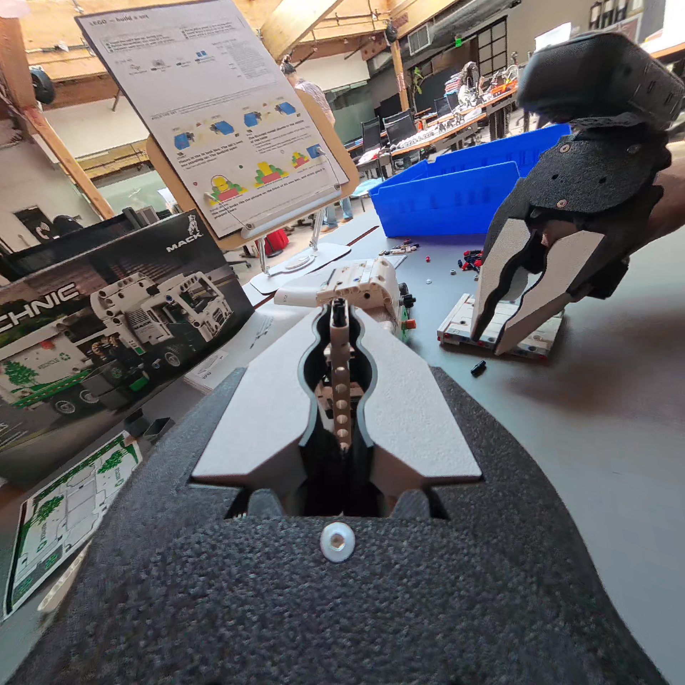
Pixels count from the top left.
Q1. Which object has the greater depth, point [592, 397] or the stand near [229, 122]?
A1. stand near [229, 122]

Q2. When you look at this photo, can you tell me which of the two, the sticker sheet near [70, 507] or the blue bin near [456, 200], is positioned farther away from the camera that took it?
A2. blue bin

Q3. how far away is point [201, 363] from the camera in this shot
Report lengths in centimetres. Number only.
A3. 43.6

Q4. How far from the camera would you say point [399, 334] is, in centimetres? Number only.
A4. 26.0

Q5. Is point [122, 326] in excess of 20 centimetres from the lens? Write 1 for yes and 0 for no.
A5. 1

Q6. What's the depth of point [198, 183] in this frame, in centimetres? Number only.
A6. 49.5

